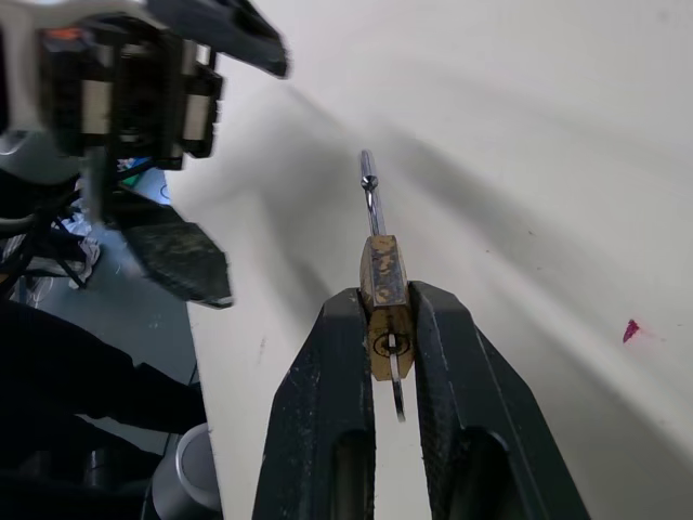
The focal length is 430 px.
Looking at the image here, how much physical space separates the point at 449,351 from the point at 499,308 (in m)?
0.08

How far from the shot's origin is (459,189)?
0.17 metres

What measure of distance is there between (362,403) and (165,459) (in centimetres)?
37.8

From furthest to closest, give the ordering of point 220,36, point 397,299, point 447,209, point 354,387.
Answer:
point 447,209
point 220,36
point 397,299
point 354,387

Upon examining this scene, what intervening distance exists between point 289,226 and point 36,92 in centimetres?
11.8

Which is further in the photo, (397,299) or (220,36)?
(220,36)

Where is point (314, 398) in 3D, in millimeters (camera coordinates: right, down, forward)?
(-4, 21, 64)

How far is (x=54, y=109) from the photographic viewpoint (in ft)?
0.44

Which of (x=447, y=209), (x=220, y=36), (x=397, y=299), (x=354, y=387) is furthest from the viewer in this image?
(x=447, y=209)

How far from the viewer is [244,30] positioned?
0.13m

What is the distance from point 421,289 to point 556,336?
60 millimetres

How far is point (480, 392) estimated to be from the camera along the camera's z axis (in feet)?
0.21

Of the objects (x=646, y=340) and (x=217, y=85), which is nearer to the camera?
(x=646, y=340)

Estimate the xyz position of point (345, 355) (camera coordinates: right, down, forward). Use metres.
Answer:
(0.001, 0.016, 0.070)

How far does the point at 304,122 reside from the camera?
0.867ft

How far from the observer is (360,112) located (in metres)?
0.24

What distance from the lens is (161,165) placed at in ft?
0.54

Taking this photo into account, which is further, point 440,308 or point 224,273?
point 224,273

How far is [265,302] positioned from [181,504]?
0.800 feet

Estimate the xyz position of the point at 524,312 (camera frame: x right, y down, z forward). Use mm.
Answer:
(57, 17, 134)

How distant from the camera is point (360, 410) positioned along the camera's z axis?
0.06 meters

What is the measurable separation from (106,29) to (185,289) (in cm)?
8.4

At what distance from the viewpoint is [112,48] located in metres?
0.13
